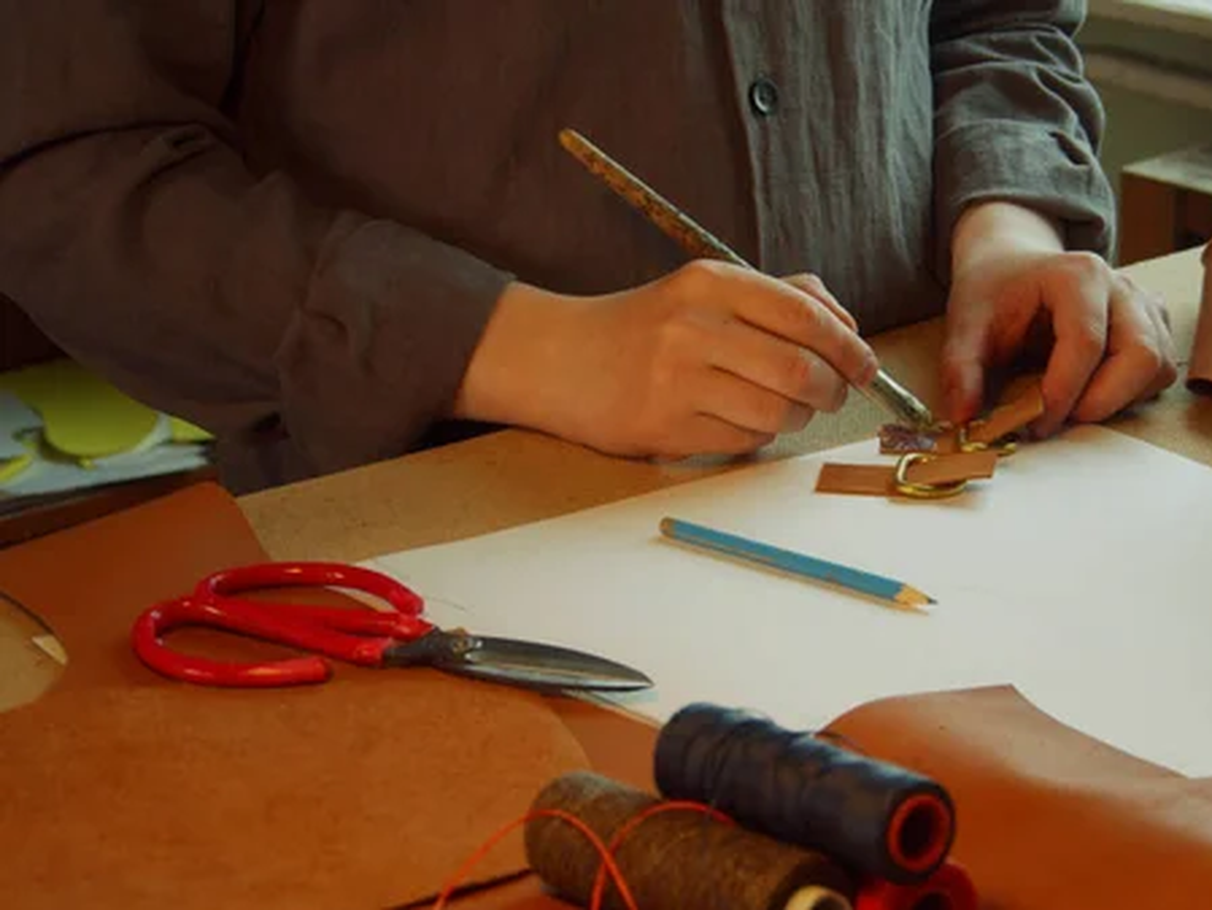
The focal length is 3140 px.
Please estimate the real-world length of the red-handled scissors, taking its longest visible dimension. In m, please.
0.19 metres
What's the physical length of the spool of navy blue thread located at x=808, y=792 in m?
0.10 metres
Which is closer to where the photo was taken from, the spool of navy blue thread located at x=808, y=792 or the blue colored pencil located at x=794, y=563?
the spool of navy blue thread
